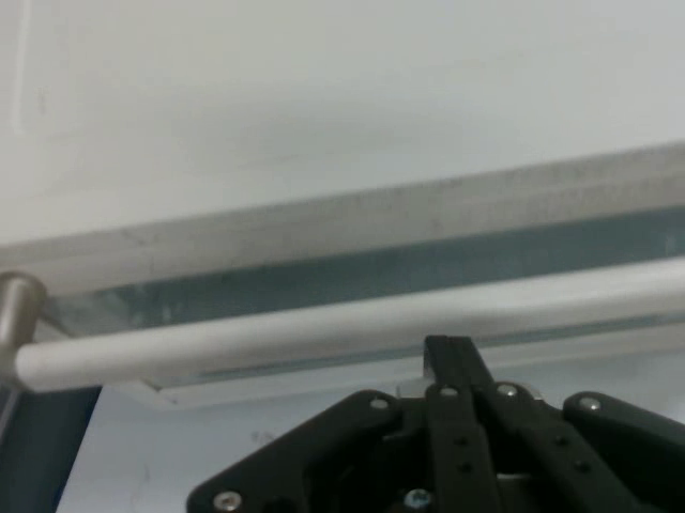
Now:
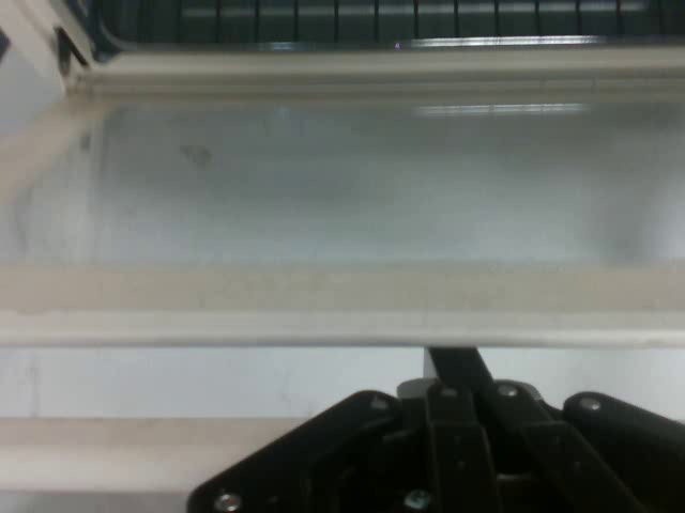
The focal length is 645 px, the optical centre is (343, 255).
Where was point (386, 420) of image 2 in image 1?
on the gripper
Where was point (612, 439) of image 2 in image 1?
on the gripper
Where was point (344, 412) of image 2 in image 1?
on the gripper
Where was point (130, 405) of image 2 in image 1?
out of view
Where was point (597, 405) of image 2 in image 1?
on the gripper
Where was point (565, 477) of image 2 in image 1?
on the gripper
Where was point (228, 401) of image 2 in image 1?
out of view
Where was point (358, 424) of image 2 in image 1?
on the gripper
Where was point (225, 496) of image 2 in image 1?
on the gripper
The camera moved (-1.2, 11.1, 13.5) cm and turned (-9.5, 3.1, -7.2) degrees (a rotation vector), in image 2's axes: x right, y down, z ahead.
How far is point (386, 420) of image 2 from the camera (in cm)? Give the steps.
Same point in image 1: it moves with the camera, so can't triangulate
Depth ≈ 12.6 cm
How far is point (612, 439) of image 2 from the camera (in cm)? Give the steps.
Same point in image 1: it moves with the camera, so can't triangulate
Depth ≈ 12.8 cm
